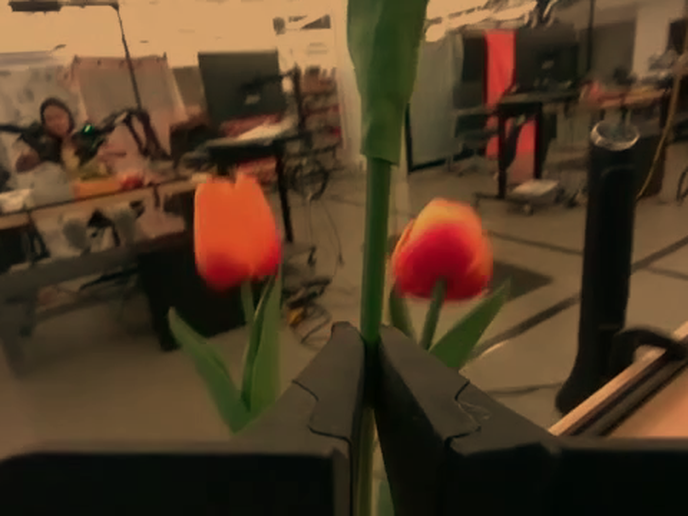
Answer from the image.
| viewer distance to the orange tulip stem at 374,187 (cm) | 9 |
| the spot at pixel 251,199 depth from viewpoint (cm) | 20 |
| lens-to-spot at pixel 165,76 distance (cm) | 407 |
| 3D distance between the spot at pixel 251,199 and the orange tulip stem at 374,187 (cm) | 11 |
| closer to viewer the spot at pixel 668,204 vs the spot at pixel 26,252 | spot at pixel 26,252 |
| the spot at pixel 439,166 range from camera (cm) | 563 |
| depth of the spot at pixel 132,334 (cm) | 272 |
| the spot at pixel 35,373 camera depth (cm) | 240 |
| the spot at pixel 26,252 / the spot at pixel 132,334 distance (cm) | 73 |
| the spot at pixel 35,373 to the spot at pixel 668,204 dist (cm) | 471 |
